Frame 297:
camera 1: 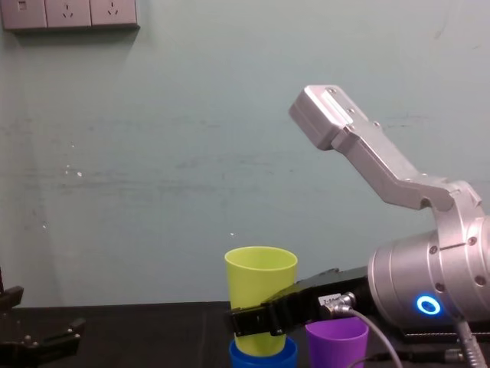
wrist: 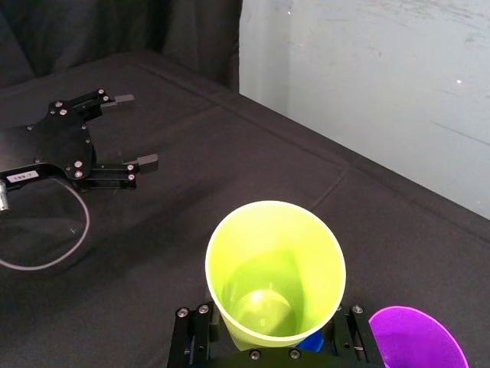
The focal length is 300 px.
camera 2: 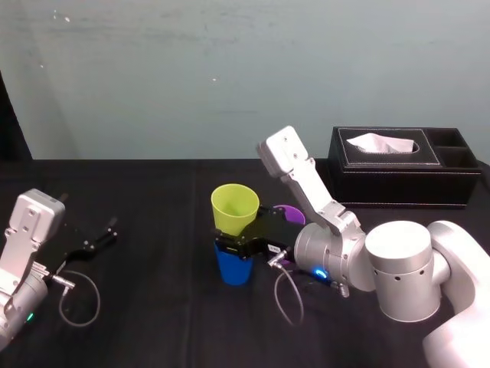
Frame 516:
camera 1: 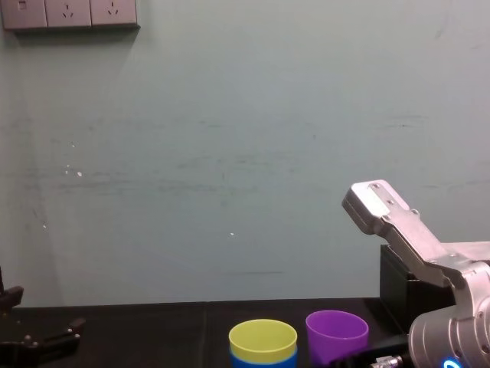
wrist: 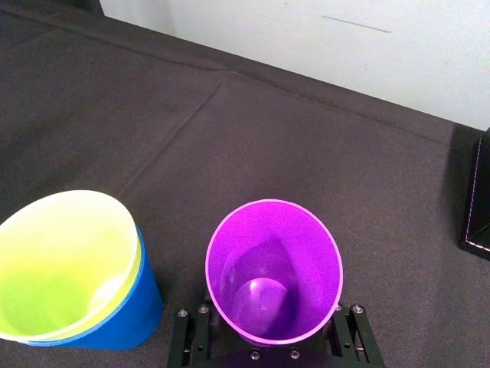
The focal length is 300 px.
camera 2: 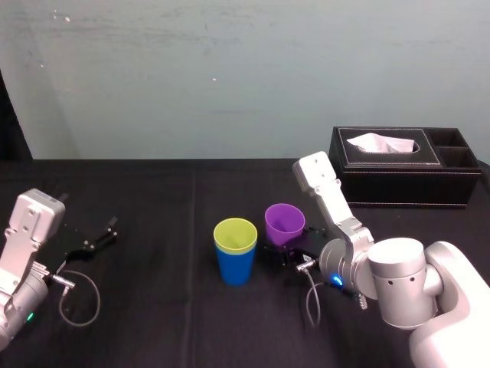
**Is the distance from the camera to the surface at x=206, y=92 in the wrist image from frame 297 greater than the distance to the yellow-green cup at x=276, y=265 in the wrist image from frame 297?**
Yes.

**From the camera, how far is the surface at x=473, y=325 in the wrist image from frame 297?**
28.3 cm.

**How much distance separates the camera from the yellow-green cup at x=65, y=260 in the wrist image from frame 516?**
15.7 cm.

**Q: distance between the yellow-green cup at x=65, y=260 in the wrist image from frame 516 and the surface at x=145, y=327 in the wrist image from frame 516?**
5.7 cm.

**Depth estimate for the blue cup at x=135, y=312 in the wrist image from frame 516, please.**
14.0 cm.

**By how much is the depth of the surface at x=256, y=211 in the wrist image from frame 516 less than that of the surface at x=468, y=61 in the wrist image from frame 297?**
35.7 cm.

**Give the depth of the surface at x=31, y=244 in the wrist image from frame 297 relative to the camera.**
33.2 cm.

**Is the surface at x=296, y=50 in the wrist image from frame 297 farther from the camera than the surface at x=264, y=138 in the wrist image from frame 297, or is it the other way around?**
The surface at x=296, y=50 in the wrist image from frame 297.

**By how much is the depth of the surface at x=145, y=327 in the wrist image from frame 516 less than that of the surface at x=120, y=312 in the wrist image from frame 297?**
11.5 cm.

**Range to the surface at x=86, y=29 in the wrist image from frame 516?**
41.1 cm.

